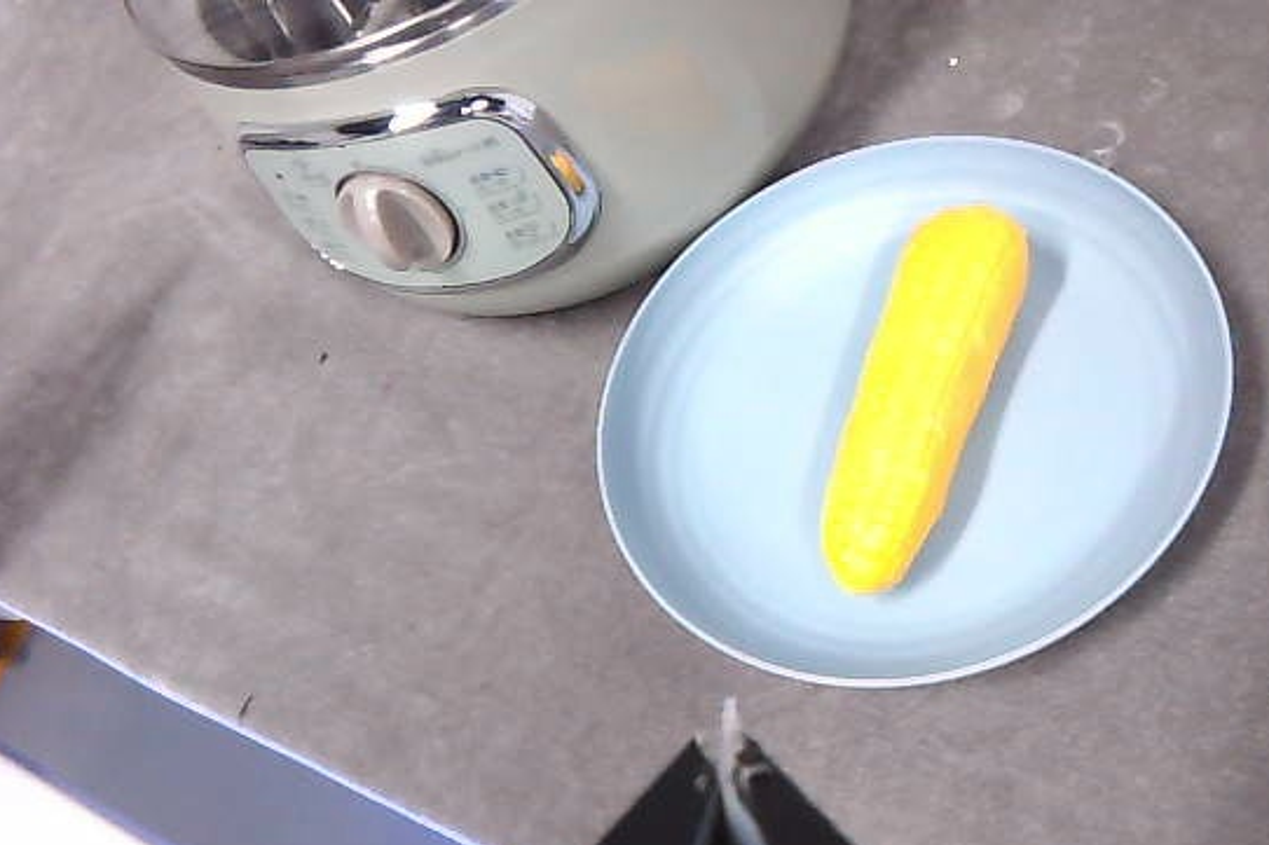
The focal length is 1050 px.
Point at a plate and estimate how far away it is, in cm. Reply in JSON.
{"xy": [1092, 450], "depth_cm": 32.8}
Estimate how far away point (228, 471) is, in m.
0.45
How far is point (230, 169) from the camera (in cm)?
54.4
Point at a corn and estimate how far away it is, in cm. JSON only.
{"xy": [963, 268], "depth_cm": 32.7}
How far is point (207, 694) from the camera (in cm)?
40.7
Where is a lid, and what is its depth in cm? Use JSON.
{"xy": [223, 40], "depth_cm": 37.1}
